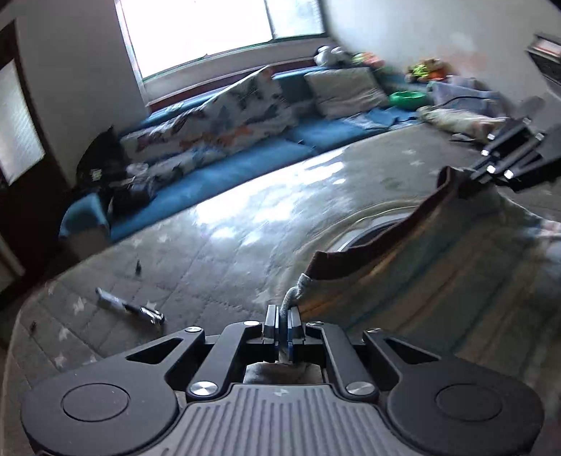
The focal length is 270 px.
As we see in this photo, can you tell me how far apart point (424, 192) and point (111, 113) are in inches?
75.65

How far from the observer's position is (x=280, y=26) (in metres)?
2.276

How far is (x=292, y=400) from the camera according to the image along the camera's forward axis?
56 millimetres

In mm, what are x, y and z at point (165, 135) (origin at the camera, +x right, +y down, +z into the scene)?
(-718, -586, 1514)

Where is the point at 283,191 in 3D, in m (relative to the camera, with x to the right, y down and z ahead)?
(0.004, -0.057, 0.418)

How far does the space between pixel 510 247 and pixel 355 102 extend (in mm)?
1899

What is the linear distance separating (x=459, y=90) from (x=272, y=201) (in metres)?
1.761

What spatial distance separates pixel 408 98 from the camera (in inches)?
64.64

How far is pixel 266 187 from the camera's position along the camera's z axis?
1.434ft

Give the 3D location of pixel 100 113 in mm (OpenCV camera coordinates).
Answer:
(-1227, -805, 1431)

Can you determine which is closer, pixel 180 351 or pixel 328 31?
pixel 180 351

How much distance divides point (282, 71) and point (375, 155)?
6.698ft

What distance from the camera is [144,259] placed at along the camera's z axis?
0.352m

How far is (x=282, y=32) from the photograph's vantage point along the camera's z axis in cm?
231.6

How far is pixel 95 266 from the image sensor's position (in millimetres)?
367

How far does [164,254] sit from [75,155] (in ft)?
5.862

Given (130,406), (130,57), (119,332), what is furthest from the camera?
(130,57)

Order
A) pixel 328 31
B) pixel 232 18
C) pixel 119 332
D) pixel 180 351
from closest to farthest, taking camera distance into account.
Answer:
pixel 180 351
pixel 119 332
pixel 232 18
pixel 328 31

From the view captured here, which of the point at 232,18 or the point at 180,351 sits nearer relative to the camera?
the point at 180,351

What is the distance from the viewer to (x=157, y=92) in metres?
2.016

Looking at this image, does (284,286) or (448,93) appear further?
(448,93)

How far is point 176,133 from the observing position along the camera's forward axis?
1.537 m

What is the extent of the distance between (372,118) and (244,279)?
1724 millimetres
